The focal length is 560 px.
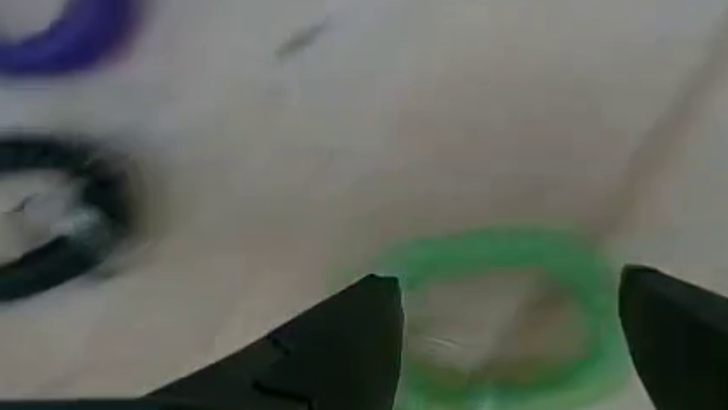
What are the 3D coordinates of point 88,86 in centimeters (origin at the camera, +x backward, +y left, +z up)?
(-11.8, 5.4, 2.3)

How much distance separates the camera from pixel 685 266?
0.115 meters

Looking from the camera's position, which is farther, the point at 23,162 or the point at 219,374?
the point at 23,162

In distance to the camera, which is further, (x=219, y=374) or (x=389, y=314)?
(x=389, y=314)

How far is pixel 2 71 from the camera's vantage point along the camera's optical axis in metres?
0.119

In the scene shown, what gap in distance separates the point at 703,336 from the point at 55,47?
12.5 centimetres

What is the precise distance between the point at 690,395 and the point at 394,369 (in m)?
0.049

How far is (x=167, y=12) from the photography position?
0.113 metres

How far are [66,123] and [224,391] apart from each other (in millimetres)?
81

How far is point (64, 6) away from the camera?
11.5cm

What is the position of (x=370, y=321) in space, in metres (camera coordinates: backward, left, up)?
(-0.087, -0.001, -0.018)

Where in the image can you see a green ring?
(498, 324)

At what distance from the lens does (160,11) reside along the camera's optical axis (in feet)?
0.371

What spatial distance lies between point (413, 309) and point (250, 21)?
0.068 metres

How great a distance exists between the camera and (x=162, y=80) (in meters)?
0.116

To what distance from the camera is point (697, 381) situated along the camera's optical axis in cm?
7.2

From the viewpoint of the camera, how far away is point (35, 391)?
0.136m
